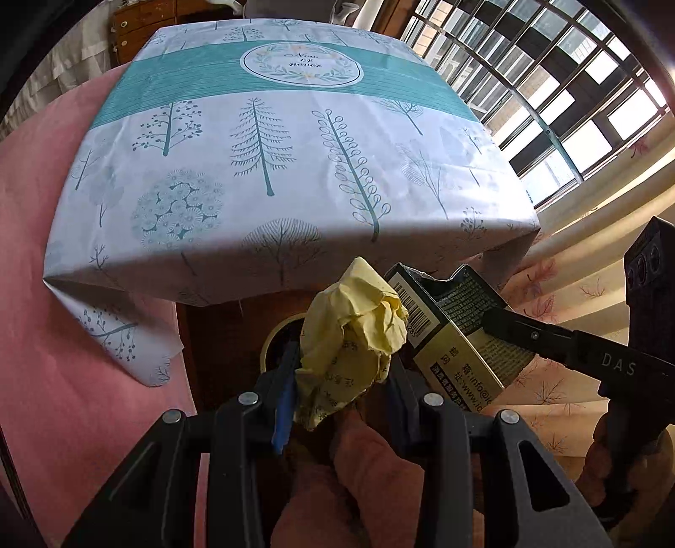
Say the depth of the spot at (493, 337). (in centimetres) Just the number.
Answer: 13.7
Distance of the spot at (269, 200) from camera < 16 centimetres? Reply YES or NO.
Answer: NO.
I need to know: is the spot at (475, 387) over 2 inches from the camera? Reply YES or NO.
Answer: YES.
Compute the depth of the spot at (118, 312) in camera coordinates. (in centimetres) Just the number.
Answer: 23.0
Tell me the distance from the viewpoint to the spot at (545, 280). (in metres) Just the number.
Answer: 0.407
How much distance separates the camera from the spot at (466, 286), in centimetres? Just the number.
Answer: 16.2
